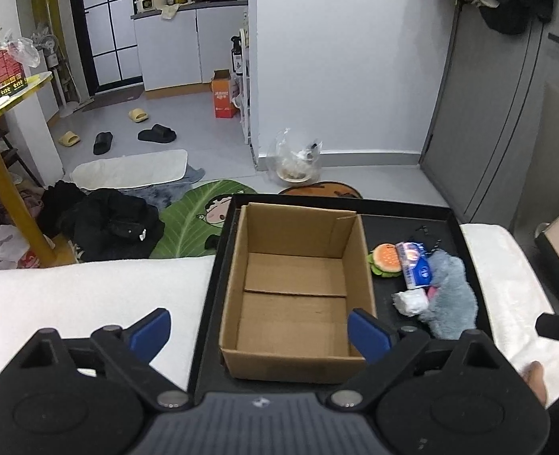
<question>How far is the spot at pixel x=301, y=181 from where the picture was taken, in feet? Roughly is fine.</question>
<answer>4 feet</answer>
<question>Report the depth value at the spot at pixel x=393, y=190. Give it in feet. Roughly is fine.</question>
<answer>5 feet</answer>
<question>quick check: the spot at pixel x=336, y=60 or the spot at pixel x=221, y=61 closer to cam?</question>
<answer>the spot at pixel x=336, y=60</answer>
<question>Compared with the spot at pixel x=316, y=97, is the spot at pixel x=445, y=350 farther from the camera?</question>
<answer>no</answer>
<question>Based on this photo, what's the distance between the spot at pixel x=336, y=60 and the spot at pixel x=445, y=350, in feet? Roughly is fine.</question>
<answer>4 feet</answer>
